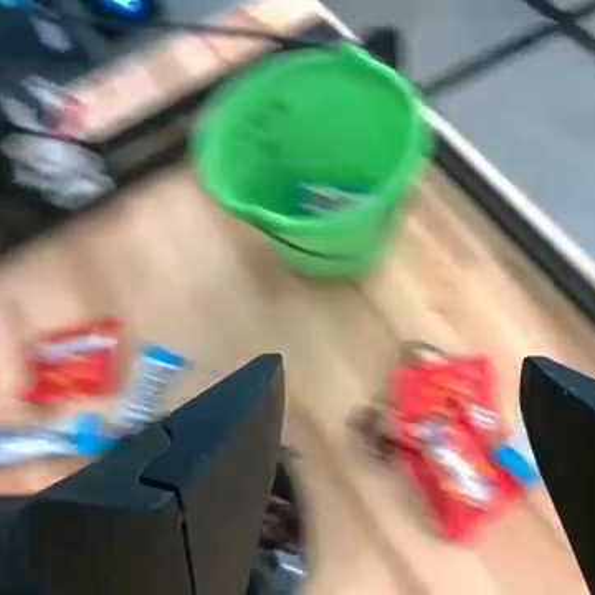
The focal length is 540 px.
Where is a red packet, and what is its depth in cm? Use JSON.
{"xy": [76, 352], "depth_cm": 46.5}
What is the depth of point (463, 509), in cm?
37.6
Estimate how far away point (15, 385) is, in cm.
46.5
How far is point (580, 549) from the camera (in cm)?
8.5
